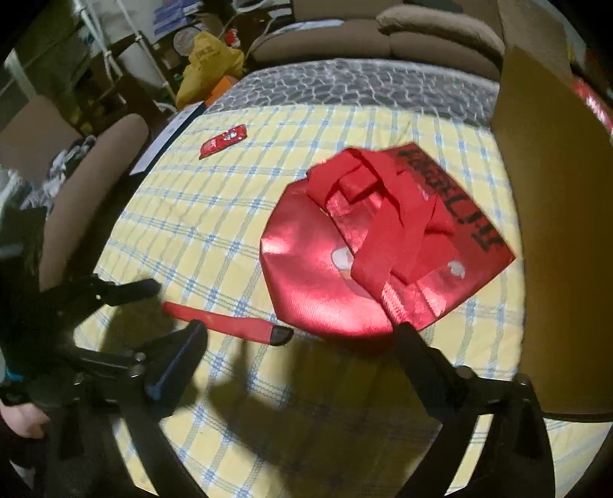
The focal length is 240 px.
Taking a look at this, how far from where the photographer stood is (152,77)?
0.986 meters

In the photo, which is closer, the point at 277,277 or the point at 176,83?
the point at 277,277

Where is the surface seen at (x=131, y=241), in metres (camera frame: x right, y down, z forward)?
(-0.217, -0.016, 0.246)

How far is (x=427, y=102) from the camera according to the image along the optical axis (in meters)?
0.255

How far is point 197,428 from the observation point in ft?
0.437

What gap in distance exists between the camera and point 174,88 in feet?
2.886

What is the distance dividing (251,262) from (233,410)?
11.7 centimetres

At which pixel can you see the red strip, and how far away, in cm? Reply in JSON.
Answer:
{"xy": [230, 320], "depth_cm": 16.5}

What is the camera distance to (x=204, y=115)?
1.189 ft

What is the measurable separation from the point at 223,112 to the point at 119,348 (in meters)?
0.394

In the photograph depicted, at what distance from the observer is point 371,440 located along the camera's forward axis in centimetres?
11.0

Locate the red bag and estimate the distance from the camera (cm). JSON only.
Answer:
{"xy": [368, 245], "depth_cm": 15.0}

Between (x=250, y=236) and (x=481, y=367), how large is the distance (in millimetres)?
212

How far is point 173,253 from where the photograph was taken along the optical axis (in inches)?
8.52

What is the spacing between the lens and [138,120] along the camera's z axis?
1.960 ft

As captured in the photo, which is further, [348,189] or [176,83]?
[176,83]

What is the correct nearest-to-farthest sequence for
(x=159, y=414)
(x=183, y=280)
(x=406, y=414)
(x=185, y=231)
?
(x=159, y=414) < (x=406, y=414) < (x=183, y=280) < (x=185, y=231)

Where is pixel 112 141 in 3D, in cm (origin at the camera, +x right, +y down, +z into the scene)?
(-64.0, -38.5, 54.2)

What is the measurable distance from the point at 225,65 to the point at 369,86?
2.651ft

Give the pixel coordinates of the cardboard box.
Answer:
(556,192)
